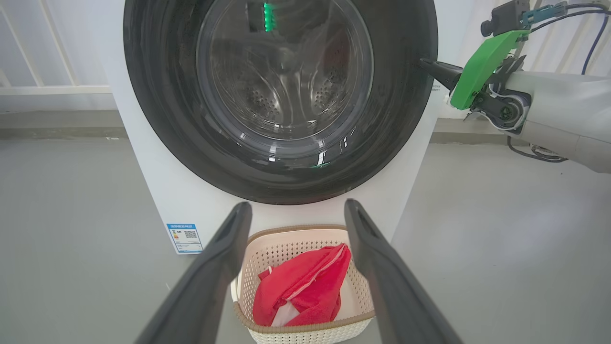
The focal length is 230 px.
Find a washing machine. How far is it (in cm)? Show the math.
Pixel: (272, 92)
Edges: (125, 127), (432, 127)
Apparent size = 432 - 125 = 307 px
Physical size ≈ 59.9 cm
Distance from the camera = focal length × physical size / apparent size = 230 × 59.9 / 307 = 44.9 cm
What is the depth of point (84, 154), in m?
1.12
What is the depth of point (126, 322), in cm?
51.8
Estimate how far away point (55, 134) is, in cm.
118.9
